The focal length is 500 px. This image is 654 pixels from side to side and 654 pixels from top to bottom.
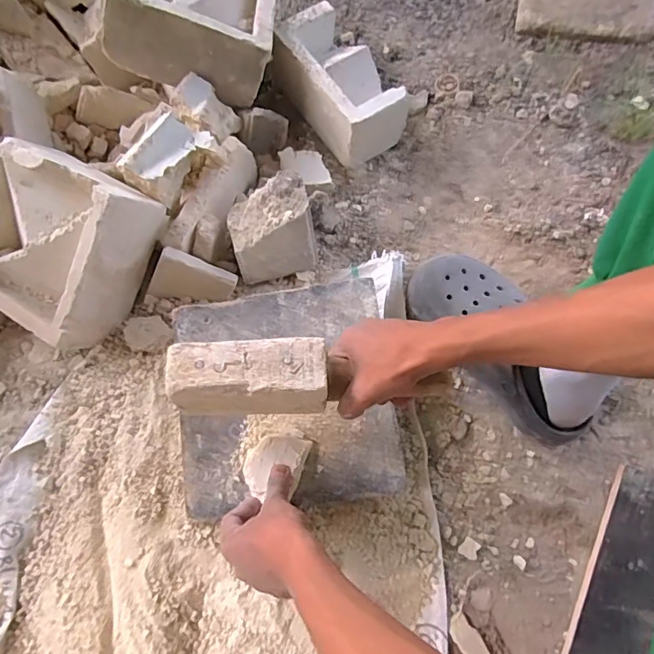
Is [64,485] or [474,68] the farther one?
[474,68]

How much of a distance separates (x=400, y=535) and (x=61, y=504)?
1.273ft

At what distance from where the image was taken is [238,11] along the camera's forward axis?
2.199 feet

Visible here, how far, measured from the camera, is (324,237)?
71.1 centimetres

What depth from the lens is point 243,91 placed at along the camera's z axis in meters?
0.68

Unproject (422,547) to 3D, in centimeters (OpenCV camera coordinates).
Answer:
(11.0, 25.4, 57.7)

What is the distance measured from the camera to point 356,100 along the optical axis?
67.3cm

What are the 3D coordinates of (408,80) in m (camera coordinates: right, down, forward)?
(0.126, -0.380, 0.774)

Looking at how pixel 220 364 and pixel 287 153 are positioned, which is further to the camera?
pixel 287 153

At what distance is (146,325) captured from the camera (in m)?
0.64

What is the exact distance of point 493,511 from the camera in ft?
1.97

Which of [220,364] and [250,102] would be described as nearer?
[220,364]

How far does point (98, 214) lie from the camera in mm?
549

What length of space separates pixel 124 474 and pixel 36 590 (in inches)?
6.32

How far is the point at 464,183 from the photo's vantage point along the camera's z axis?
0.73 meters

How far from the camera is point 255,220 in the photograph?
625mm

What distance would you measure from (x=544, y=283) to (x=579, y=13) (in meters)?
0.43

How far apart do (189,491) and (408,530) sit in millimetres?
252

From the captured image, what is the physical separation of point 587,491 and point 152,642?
1.677 feet

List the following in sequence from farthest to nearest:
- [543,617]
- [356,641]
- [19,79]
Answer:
[19,79]
[543,617]
[356,641]

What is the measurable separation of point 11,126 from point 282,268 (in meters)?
0.40

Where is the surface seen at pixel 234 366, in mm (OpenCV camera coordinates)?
(-79, 33, 424)

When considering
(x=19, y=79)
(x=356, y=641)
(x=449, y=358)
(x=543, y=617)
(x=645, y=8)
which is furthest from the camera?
(x=645, y=8)
